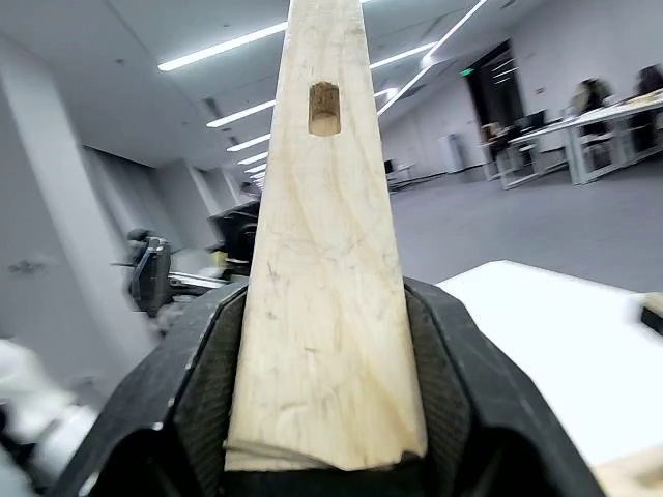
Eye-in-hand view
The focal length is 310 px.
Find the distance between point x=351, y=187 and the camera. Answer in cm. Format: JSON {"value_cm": 9}
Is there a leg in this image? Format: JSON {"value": true}
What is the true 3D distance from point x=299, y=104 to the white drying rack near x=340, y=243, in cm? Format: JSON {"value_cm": null}
